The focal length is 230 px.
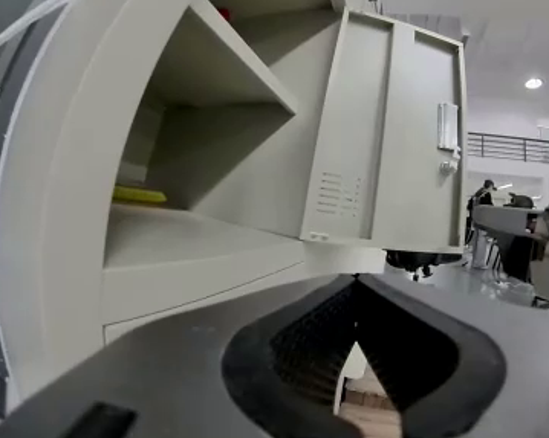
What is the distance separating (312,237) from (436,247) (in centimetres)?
20.0

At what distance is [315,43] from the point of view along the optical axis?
0.34m

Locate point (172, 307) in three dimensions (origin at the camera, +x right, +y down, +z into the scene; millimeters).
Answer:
(-69, 60, 162)

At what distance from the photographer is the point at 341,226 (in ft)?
1.11

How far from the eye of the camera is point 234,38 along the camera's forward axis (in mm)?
202

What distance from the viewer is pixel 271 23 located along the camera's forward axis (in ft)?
1.28

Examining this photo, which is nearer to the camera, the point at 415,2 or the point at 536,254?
the point at 536,254

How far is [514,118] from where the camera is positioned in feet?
12.63

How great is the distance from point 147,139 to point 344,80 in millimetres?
458

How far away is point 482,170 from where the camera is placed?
4.73 metres

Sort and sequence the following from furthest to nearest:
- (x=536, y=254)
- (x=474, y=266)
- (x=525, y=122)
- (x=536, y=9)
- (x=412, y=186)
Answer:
(x=525, y=122), (x=474, y=266), (x=536, y=9), (x=412, y=186), (x=536, y=254)

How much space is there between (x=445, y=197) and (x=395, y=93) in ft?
0.66

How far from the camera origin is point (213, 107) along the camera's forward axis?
1.463 ft

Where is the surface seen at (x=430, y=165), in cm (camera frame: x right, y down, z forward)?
(24.9, -7.8, 30.8)

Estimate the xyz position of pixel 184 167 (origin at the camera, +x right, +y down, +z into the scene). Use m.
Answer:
(-0.186, -0.098, 0.479)

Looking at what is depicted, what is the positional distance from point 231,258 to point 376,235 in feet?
0.73

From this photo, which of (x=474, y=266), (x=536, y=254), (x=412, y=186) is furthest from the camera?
(x=474, y=266)

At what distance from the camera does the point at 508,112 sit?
389.5 cm

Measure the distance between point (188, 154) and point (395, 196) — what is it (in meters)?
0.40

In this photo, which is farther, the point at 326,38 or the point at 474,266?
the point at 474,266

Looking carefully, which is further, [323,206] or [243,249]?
[323,206]

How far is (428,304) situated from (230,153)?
0.40m

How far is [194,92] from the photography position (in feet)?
1.24
